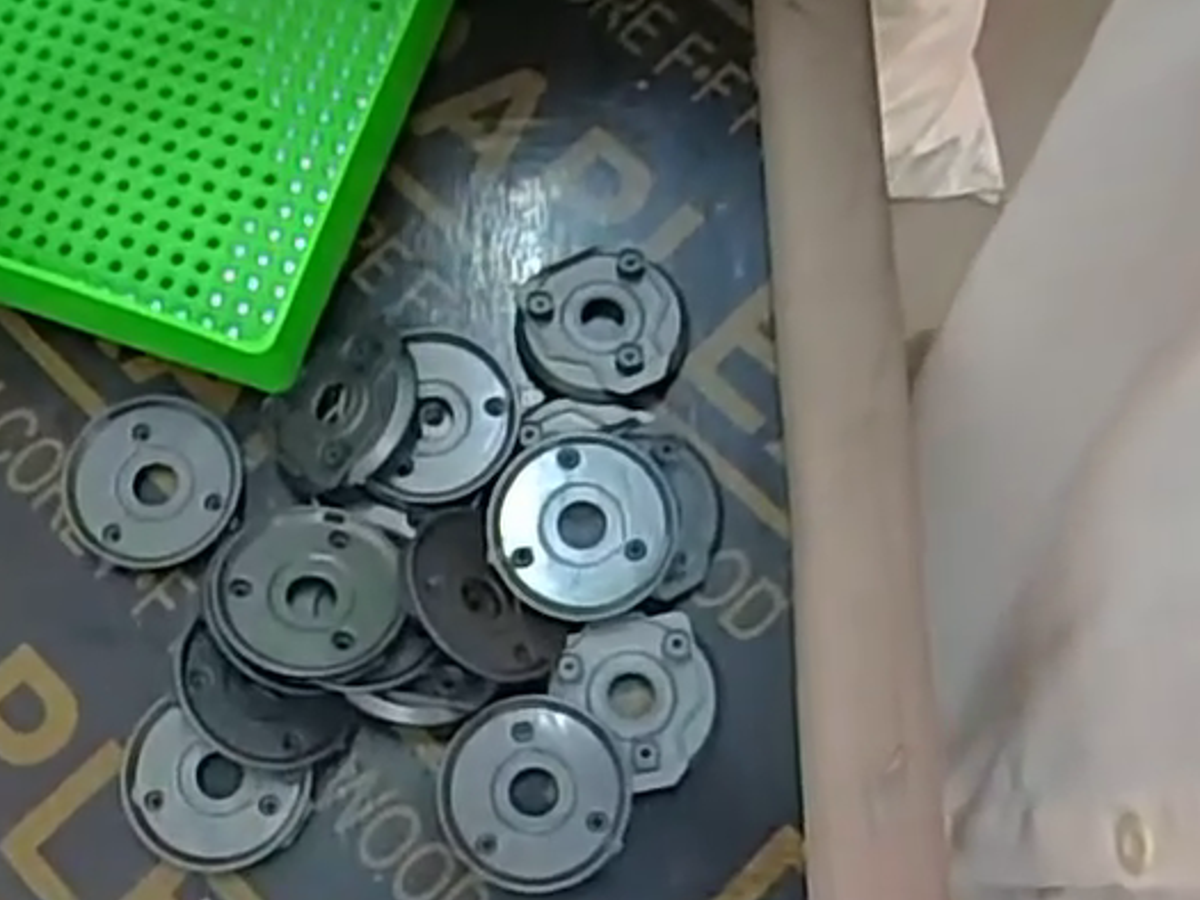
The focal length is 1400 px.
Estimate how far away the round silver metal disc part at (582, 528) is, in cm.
32.5
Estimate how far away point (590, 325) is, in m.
0.346
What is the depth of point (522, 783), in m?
0.315
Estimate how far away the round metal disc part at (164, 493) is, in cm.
34.5
